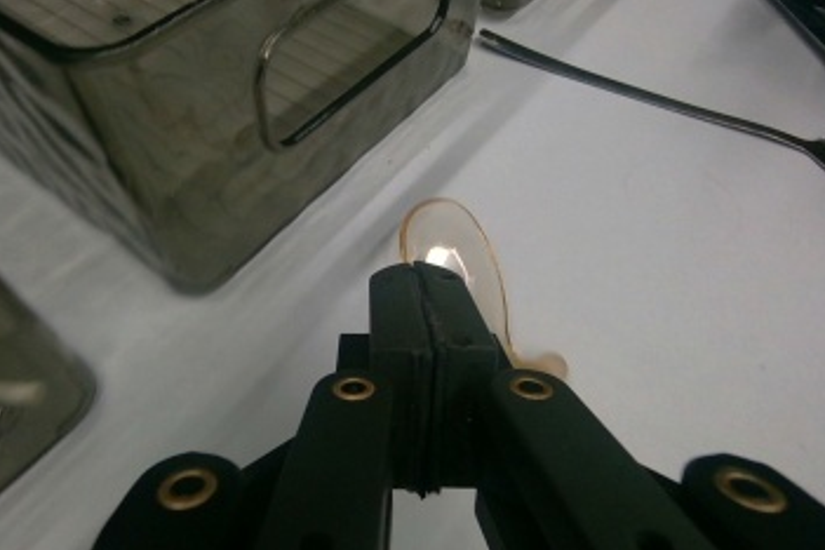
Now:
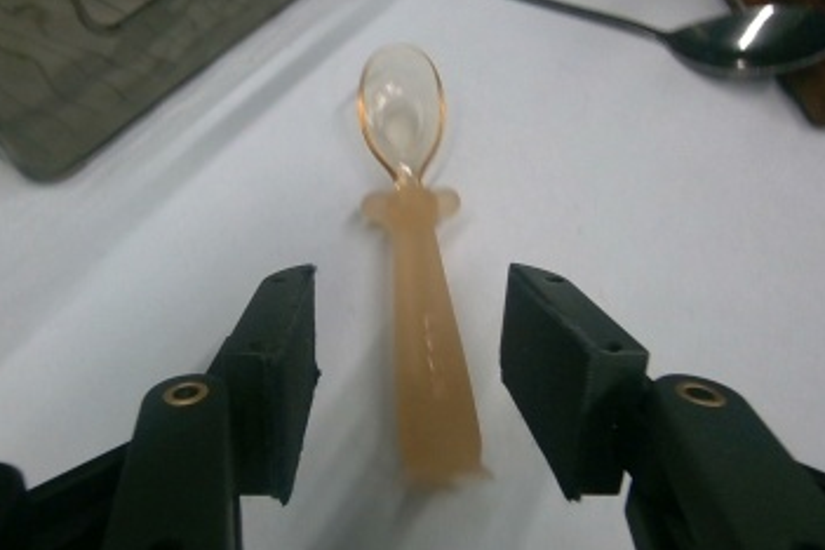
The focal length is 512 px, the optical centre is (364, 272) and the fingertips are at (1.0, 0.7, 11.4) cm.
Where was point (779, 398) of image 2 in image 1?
out of view
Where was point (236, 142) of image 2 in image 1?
[385, 253]
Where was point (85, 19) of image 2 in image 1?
[265, 138]
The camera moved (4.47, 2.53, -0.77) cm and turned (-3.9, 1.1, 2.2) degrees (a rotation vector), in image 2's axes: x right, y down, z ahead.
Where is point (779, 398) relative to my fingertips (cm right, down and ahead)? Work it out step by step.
In image 1: out of view, so can't triangulate
Depth by eye ≈ 13.0 cm
Right of the camera ≈ 10.7 cm
Down from the camera ≈ 3.2 cm
From the fingertips = (right, down, depth) − fingertips = (10.7, 3.2, 13.0) − (1.0, 0.7, 11.4) = (9.7, 2.5, 1.6) cm
If I closed now, would that point be between the fingertips? no
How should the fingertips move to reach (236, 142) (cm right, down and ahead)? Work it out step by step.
In image 1: (385, 253)
Lens distortion: small
Without the rotation = (385, 253) rotated by (3.9, -1.1, -2.2) degrees = (374, 217)
Shift in x = 374 − 236 = 138 px
Pixels from centre = 374 − 364 = 10 px
Depth = (focal length × move right − pixels from centre × move ahead) / shift = (512 × 4.47 − 10 × (-0.77)) / 138 = (2288.64 − (-7.7)) / 138 = 2296.34 / 138 = 16.6 cm
Right of the camera = (x − centre x) × depth / focal length = (236 − 364) × 16.6 / 512 = -4.2 cm
Down from the camera = (y − centre y) × depth / focal length = (142 − 272) × 16.6 / 512 = -4.2 cm
From the fingertips = (right, down, depth) − fingertips = (-4.2, -4.2, 16.6) − (1.0, 0.7, 11.4) = (-5.2, -4.9, 5.2) cm
If I closed now, would that point be between the fingertips? no
